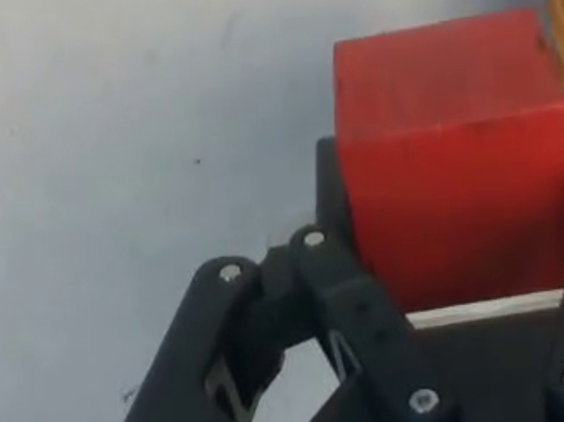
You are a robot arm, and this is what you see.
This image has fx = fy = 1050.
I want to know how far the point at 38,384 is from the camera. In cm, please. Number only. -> 45.1
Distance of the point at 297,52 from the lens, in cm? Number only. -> 35.9
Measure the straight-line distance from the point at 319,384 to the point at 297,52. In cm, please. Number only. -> 15.5
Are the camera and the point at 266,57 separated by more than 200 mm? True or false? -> true
